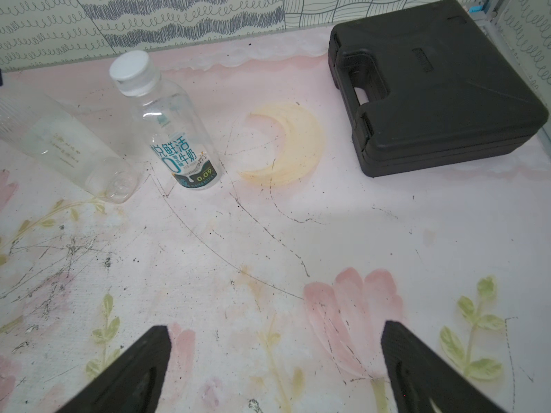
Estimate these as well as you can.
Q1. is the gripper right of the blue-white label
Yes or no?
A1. Yes.

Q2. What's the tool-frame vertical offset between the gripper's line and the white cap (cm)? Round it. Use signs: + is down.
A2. -10

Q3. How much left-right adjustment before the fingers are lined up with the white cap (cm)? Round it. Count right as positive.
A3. -13

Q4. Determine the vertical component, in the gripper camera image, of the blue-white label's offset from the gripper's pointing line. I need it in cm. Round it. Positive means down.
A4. -1

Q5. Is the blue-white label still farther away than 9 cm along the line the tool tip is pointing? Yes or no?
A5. Yes.

